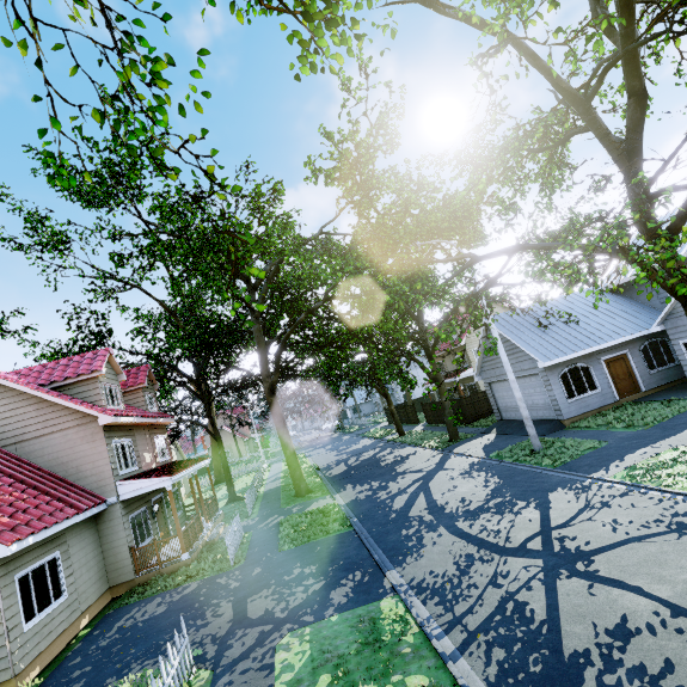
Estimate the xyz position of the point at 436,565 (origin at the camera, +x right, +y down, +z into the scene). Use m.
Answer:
(2.26, 5.43, 9.25)

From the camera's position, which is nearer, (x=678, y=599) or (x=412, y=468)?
(x=678, y=599)

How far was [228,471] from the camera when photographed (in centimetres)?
2611

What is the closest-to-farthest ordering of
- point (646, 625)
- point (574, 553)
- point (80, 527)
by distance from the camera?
point (646, 625), point (574, 553), point (80, 527)

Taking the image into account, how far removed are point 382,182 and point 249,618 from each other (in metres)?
23.2

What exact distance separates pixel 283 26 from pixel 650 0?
36.6 ft

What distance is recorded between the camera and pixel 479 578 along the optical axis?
8.14m

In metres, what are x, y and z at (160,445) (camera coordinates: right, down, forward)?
(-10.04, 5.60, 20.64)

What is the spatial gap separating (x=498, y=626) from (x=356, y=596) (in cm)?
345

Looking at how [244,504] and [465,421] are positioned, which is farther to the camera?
[465,421]

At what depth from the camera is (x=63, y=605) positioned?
10908mm

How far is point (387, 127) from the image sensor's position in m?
16.1

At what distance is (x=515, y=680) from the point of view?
5.36 m

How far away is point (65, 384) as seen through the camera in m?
14.9

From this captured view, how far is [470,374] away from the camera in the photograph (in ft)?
117

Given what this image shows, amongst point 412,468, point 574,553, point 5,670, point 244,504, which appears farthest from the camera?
point 244,504

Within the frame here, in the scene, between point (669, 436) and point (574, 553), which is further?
point (669, 436)

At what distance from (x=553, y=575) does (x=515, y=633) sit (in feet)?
5.98

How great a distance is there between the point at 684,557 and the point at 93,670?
1255 cm

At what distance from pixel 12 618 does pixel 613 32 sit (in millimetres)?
19504

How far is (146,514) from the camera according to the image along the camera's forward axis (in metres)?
16.2

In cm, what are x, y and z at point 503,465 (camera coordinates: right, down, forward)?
(671, 515, 1611)

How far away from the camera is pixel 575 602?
656cm
